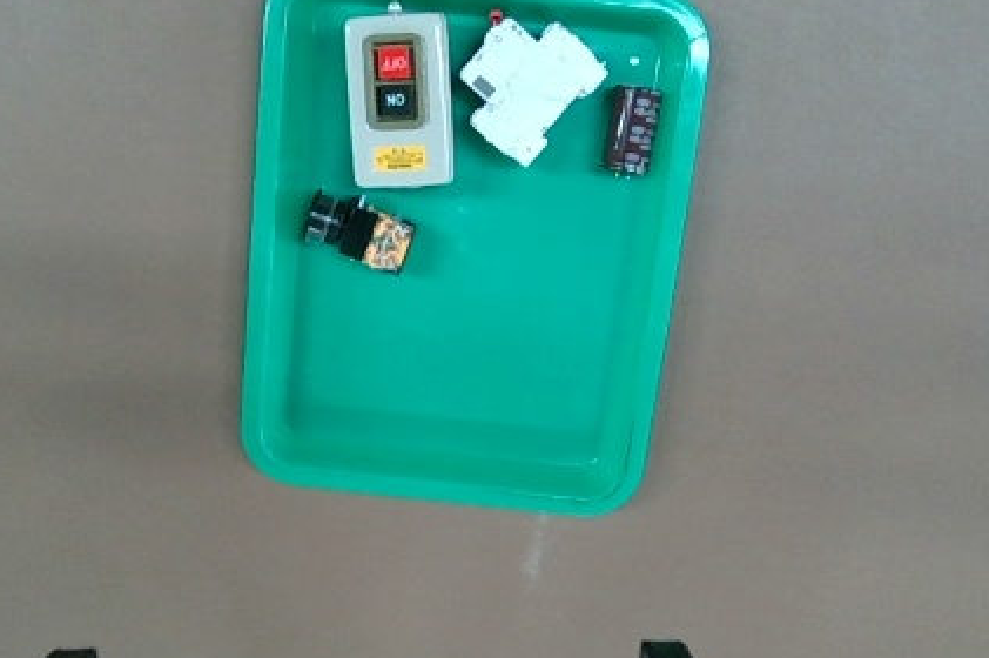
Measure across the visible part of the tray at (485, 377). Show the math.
Physical span ≈ 26.1 cm
Opposite edges: (255, 213), (678, 259)
Span in the image = √((678 - 255)² + (259 - 213)²) = 425 px
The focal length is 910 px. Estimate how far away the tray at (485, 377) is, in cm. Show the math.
Depth = focal length · physical span / span in the image = 910 · 26.1 / 425 = 55.9 cm
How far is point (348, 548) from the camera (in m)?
0.640
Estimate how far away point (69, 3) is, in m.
0.559
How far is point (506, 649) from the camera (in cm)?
65.5
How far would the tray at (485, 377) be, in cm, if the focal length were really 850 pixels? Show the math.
Depth = focal length · physical span / span in the image = 850 · 26.1 / 425 = 52.2 cm
